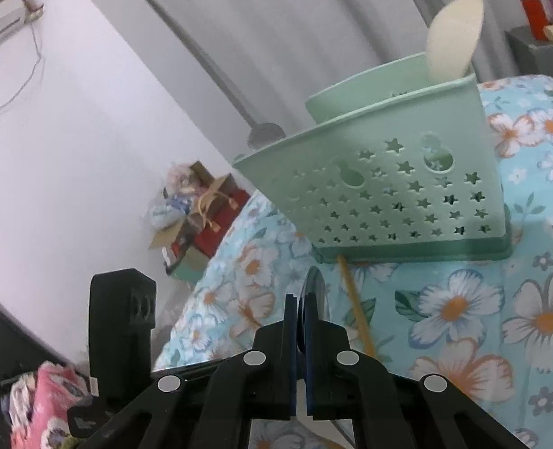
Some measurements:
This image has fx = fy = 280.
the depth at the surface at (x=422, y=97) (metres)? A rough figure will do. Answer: 0.10 metres.
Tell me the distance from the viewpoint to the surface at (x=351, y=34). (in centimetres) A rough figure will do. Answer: 89 centimetres.
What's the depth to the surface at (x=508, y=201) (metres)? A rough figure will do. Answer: 0.17 metres.
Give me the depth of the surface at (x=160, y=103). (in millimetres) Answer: 1169 millimetres.
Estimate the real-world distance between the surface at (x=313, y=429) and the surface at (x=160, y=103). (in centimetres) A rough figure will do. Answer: 138 centimetres.
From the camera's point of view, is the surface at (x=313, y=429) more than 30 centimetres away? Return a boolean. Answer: False
